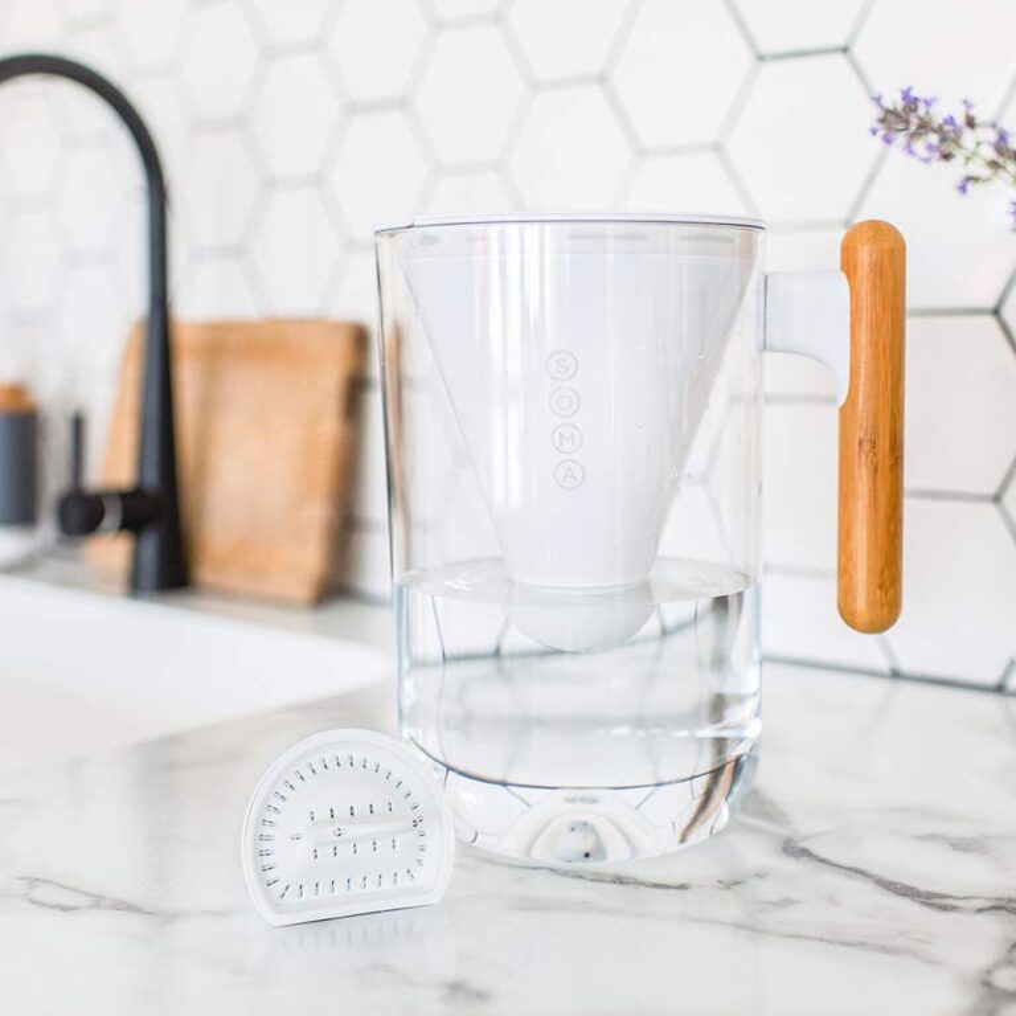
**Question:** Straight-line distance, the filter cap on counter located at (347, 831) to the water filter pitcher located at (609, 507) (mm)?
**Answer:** Roughly 168 mm in a straight line.

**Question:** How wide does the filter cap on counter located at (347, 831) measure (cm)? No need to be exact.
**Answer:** I'd put it at 8 cm.

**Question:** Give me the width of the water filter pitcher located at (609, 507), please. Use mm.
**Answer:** Something like 213 mm.

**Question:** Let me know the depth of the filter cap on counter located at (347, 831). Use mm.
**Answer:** 730 mm from the camera.

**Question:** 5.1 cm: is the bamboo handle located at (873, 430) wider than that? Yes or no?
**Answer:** No.

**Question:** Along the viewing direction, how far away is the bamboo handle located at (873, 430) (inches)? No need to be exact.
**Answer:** Roughly 32 in.

